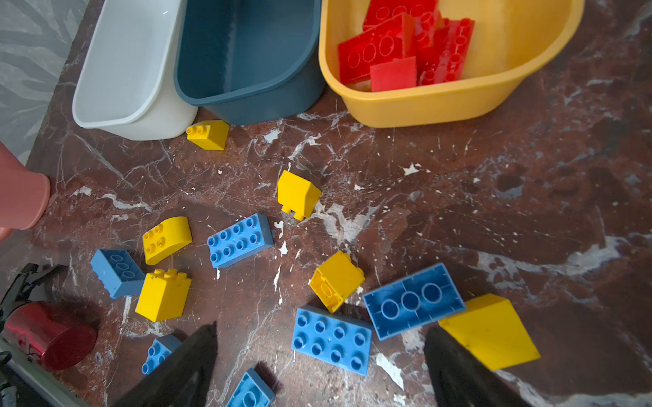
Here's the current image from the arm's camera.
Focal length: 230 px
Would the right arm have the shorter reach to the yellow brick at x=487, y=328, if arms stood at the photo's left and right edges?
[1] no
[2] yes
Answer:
2
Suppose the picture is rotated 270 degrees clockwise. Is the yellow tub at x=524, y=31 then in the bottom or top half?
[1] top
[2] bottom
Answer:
1
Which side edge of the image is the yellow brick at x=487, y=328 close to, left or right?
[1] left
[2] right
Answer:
2
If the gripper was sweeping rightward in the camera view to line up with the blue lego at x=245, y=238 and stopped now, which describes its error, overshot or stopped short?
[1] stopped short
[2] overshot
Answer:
2
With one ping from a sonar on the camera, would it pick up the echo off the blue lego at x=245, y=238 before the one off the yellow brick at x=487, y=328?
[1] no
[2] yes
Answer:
1
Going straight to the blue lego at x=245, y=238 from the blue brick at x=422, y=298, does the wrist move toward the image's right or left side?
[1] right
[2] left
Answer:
2
